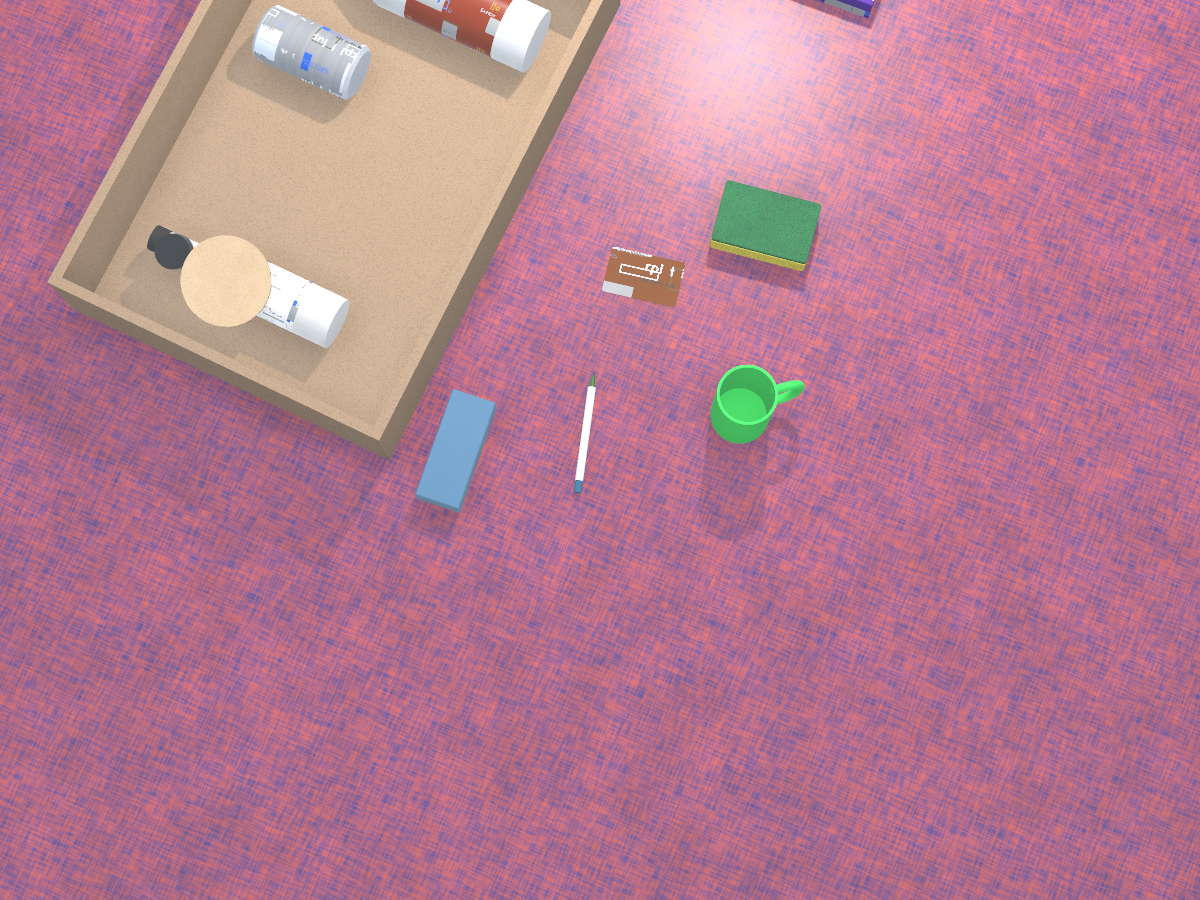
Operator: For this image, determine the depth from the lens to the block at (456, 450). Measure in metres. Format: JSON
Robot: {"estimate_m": 2.26}
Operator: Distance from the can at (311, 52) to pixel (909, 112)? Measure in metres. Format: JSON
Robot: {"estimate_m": 0.69}
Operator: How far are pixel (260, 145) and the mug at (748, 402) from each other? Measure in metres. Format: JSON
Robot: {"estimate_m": 0.63}
